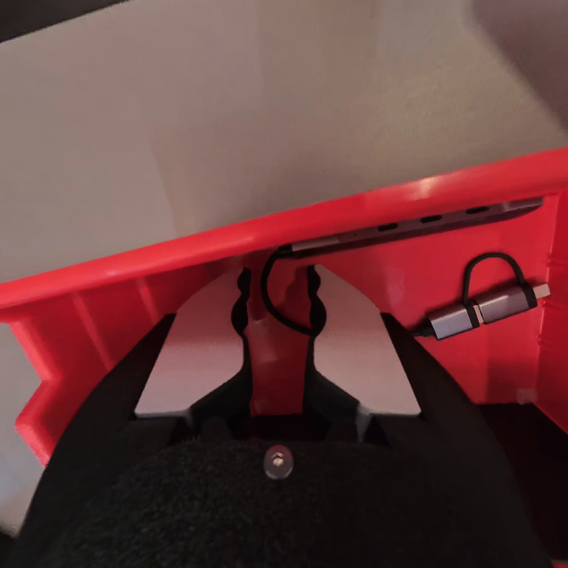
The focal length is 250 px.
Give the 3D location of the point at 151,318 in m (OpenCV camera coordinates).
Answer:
(-0.053, 0.014, 0.099)

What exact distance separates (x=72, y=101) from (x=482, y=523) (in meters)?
0.22

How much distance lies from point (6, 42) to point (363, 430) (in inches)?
9.35

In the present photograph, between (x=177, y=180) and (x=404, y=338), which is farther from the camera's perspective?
(x=177, y=180)

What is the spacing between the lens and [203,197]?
5.62 inches

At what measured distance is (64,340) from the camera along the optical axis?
70 millimetres

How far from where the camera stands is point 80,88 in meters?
0.13

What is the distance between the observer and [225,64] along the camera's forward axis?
4.78 inches

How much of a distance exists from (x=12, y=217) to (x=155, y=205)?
0.10m

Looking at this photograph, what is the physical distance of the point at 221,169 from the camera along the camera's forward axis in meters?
0.14

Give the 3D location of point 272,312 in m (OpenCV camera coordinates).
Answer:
(-0.007, 0.018, 0.156)

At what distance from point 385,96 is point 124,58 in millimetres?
129

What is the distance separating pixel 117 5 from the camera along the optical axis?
11.9cm

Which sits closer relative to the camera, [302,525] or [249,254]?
[302,525]

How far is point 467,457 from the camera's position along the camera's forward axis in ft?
0.17

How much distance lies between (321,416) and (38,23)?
26.8cm

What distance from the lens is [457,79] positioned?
0.372 ft

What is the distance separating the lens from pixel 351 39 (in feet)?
0.37

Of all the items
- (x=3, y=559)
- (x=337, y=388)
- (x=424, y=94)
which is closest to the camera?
(x=337, y=388)

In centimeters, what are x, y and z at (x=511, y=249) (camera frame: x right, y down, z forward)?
(11.8, -1.8, 13.1)

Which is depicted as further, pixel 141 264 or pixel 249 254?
pixel 249 254

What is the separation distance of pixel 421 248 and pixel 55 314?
15.6 cm

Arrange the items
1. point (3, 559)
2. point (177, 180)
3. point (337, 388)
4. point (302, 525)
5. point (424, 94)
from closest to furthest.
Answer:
point (302, 525) → point (337, 388) → point (424, 94) → point (177, 180) → point (3, 559)
